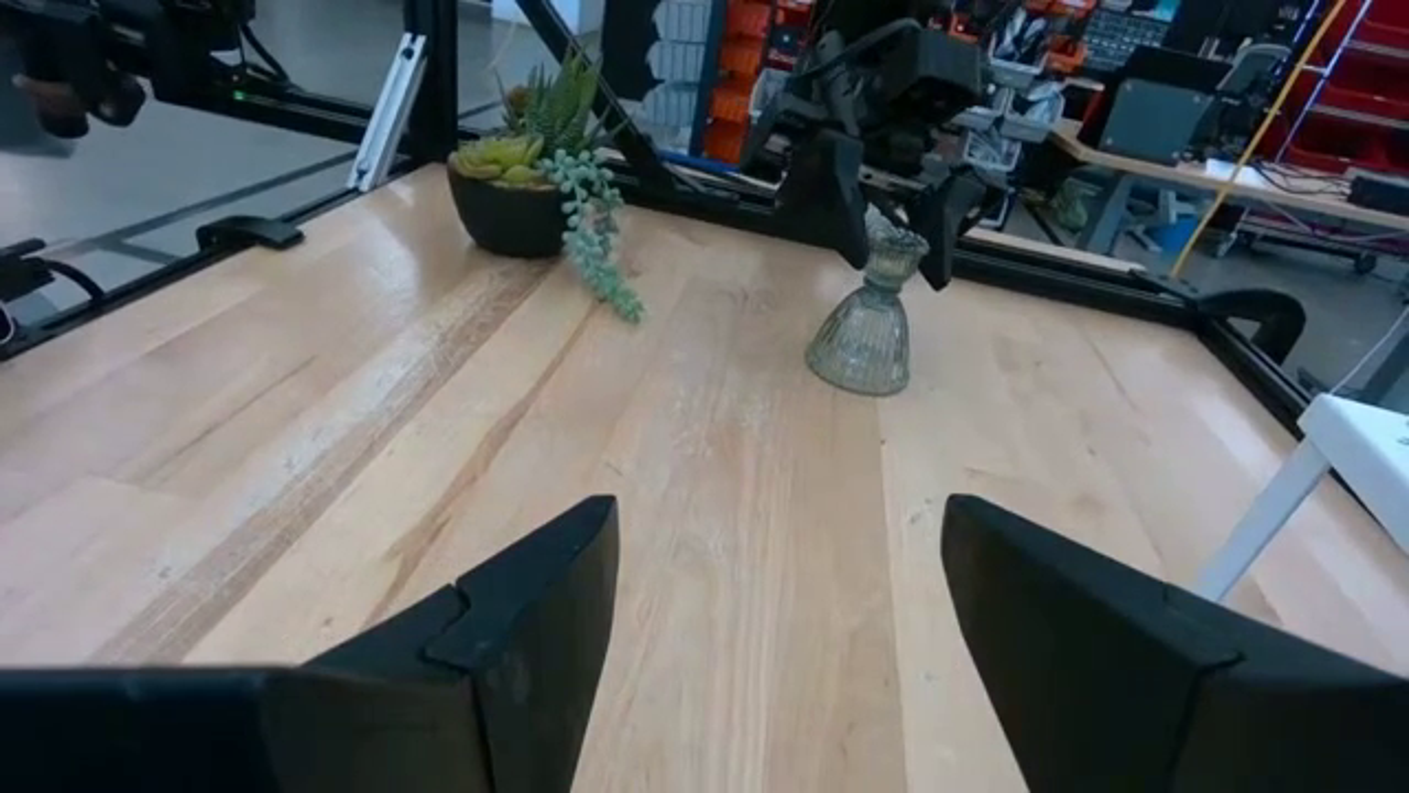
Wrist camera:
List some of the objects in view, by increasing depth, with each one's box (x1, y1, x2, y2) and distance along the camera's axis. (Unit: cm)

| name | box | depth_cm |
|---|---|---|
| white stool | [1193, 397, 1409, 601] | 18.9 |
| wooden desk | [0, 167, 1409, 793] | 31.1 |
| potted succulent plant | [447, 55, 643, 322] | 48.9 |
| wooden desk | [1050, 123, 1409, 253] | 194.3 |
| red storage bin | [720, 40, 762, 77] | 247.2 |
| red storage bin | [1284, 115, 1387, 174] | 370.5 |

